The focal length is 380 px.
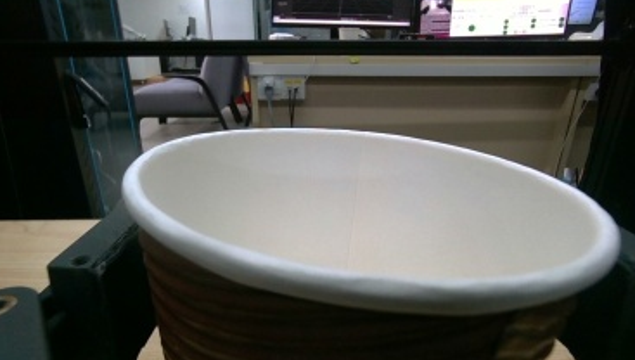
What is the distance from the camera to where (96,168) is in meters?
1.377

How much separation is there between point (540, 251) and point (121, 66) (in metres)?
1.913

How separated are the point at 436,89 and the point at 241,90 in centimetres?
247.5

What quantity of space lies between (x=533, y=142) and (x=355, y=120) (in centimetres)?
68.5

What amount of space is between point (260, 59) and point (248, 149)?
1247 millimetres

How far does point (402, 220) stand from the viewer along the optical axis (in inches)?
5.22

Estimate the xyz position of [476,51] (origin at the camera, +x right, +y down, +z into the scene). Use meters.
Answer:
(0.411, -0.333, 0.978)

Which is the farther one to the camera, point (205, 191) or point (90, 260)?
point (205, 191)

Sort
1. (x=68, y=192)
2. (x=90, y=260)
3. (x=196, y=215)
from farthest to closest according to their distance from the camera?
(x=68, y=192), (x=196, y=215), (x=90, y=260)

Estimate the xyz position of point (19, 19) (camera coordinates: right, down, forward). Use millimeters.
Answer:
(-877, -472, 1085)

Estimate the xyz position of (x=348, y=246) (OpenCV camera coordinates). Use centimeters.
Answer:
(1.1, 2.4, 13.7)

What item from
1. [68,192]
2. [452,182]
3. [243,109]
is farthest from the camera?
[243,109]

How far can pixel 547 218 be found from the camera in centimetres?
8.5

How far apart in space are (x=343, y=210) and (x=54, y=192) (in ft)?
4.594

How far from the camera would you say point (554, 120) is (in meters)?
1.405

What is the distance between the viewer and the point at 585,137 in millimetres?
1410

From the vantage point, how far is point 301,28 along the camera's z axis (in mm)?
1609

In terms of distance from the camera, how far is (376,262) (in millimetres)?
132

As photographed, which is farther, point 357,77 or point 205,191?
point 357,77

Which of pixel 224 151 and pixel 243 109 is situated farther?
pixel 243 109

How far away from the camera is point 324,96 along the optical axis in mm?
1349

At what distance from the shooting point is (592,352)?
7.1 centimetres

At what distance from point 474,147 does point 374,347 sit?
150.3cm
